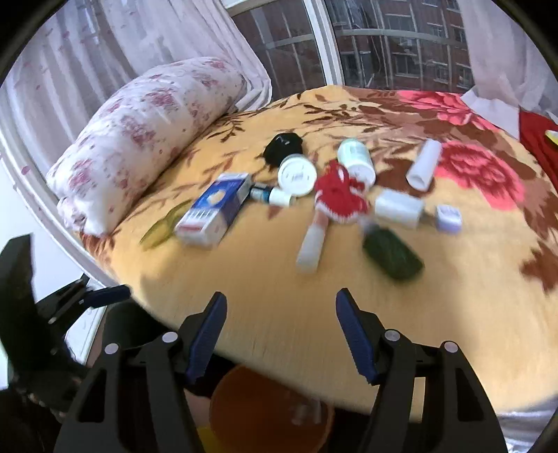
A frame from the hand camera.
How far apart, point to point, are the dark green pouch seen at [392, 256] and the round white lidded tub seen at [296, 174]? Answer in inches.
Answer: 5.9 in
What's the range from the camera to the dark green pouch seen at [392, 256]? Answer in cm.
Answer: 14.5 cm
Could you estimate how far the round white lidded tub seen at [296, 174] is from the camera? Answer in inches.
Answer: 9.7 in
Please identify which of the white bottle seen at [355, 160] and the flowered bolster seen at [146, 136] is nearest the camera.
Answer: The white bottle
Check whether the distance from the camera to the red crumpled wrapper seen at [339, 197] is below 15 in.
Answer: Yes
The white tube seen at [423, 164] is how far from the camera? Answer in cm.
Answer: 23.0 cm
